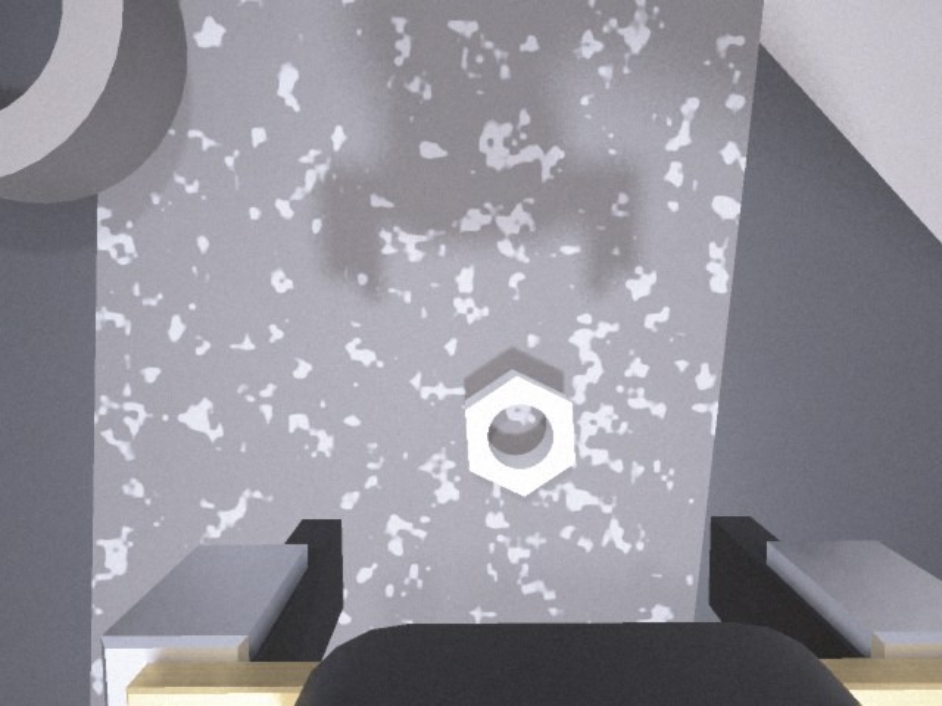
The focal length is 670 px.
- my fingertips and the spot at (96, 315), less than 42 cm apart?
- yes
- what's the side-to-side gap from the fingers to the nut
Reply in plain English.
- It comes to 1.1 cm right.
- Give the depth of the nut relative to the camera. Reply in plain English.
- 25.1 cm or so.
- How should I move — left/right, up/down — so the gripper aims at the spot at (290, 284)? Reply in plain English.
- 8.0 cm left and 5.5 cm up should do it.
